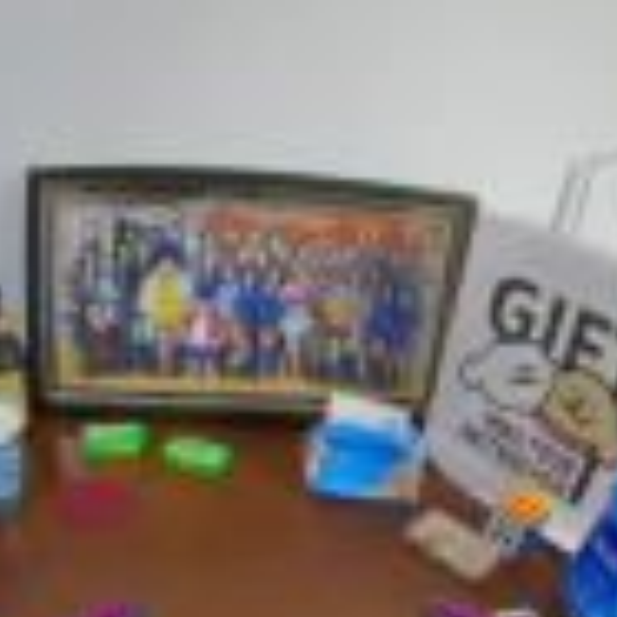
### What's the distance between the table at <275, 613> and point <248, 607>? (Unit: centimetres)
2.7 centimetres

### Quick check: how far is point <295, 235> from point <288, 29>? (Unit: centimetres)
28.8 centimetres

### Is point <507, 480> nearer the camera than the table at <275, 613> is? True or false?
False

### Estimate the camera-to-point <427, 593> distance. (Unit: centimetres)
54.2 centimetres

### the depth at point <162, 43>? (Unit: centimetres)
70.6 centimetres

